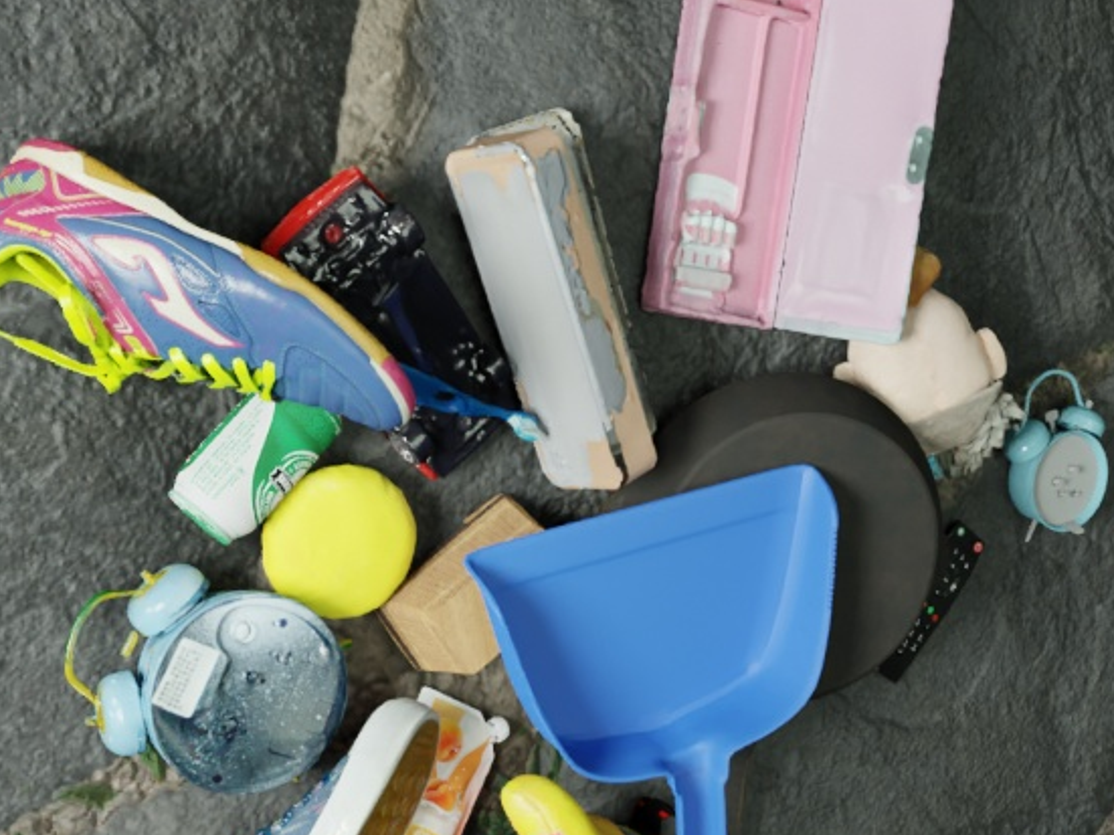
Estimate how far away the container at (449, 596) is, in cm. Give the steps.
Opposite edges: (541, 527), (410, 661)
Physical size ≈ 11.4 cm
Size in the image = √((541 - 410)² + (661 - 527)²) = 187 px
Focal length ≈ 1860 px
Distance from the camera = focal length × physical size / size in the image = 1860 × 11.4 / 187 = 113.4 cm
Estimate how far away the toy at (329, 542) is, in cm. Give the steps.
Opposite edges: (260, 541), (417, 541)
Physical size ≈ 9.2 cm
Size in the image = 417 - 260 = 157 px
Distance from the camera = focal length × physical size / size in the image = 1860 × 9.2 / 157 = 109.0 cm
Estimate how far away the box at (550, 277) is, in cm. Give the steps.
Opposite edges: (504, 125), (620, 486)
Physical size ≈ 22.5 cm
Size in the image = √((620 - 504)² + (486 - 125)²) = 379 px
Distance from the camera = focal length × physical size / size in the image = 1860 × 22.5 / 379 = 110.4 cm
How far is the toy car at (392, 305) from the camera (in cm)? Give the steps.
Opposite edges: (311, 192), (479, 447)
Physical size ≈ 17.6 cm
Size in the image = √((479 - 311)² + (447 - 192)²) = 305 px
Distance from the camera = focal length × physical size / size in the image = 1860 × 17.6 / 305 = 107.3 cm
